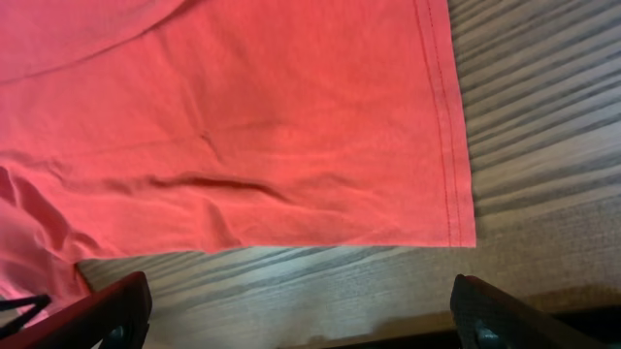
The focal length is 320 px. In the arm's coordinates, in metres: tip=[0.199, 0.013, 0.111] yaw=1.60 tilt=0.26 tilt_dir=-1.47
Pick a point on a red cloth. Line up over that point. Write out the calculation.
Red cloth: at (220, 125)
Where the gripper would land: (359, 147)
Error right in the image: about -0.101 m
Error up in the image: about 0.006 m
Image right, in the arm's axes = (cos(yaw), sin(yaw)) = (cos(1.60), sin(1.60)) = (-0.029, 1.000)
Image up, in the arm's axes = (-sin(yaw), cos(yaw)) = (-1.000, -0.029)
Move = error right * image right + error up * image up = -0.101 * (-0.029, 1.000) + 0.006 * (-1.000, -0.029) = (-0.003, -0.101) m
Target = tip + move = (0.199, 0.013) + (-0.003, -0.101) = (0.196, -0.088) m
Length of the move = sqrt((-0.003)^2 + (-0.101)^2) = 0.101 m
Lined up already (within 0.02 m)? 0.101 >= 0.02, so no
